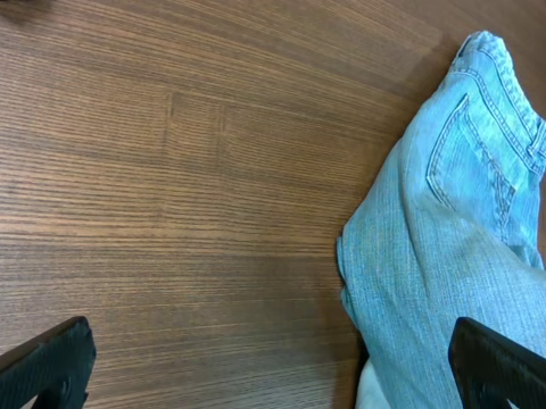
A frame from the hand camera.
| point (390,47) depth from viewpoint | 34.7 centimeters |
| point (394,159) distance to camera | 29.5 centimeters |
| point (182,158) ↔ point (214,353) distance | 12.6 centimeters |
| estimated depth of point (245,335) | 24.7 centimeters |
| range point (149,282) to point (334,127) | 18.5 centimeters |
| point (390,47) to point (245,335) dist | 28.8 centimeters |
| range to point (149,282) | 21.9 centimeters |
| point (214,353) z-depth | 23.5 centimeters |
